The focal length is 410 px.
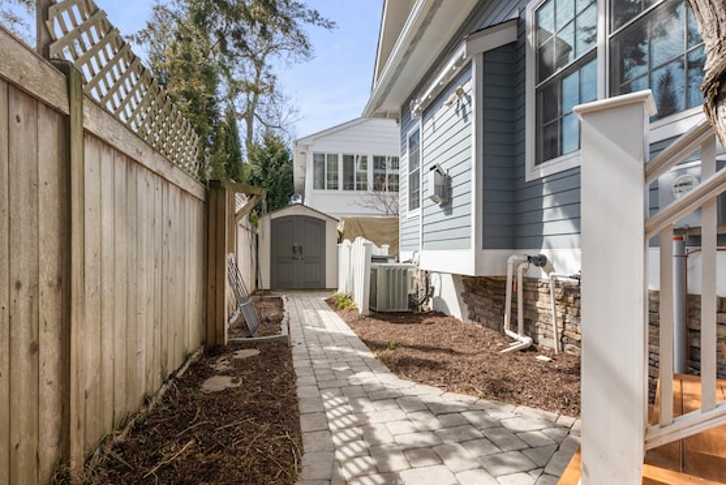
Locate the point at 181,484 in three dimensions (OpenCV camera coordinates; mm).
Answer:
(-868, 1161, 1934)

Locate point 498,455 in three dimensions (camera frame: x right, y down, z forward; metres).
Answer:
(0.75, 1.18, 2.21)

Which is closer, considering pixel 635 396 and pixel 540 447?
pixel 635 396

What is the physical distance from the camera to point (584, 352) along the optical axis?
1.53 meters

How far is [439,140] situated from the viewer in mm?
6223

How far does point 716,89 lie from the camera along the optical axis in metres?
0.81

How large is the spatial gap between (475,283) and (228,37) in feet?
33.1

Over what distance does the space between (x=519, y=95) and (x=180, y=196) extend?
12.7ft

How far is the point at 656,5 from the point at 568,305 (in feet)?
8.43

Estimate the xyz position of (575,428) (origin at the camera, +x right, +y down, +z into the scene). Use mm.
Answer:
(1331, 1165, 2513)

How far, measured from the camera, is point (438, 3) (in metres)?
5.35

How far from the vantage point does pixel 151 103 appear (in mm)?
2798

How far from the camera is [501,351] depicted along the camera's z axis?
4.25 m

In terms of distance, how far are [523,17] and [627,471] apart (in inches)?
188

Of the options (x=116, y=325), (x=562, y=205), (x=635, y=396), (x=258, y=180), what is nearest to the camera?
(x=635, y=396)

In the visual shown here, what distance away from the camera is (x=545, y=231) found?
426 cm

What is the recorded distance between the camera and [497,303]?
510 centimetres

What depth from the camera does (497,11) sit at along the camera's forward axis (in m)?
5.15

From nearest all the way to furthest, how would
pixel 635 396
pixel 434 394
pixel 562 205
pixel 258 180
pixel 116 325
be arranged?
pixel 635 396 → pixel 116 325 → pixel 434 394 → pixel 562 205 → pixel 258 180

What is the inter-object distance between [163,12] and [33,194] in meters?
11.2

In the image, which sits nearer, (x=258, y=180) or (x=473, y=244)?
(x=473, y=244)

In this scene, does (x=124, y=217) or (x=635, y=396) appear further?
(x=124, y=217)

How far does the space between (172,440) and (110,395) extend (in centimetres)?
46
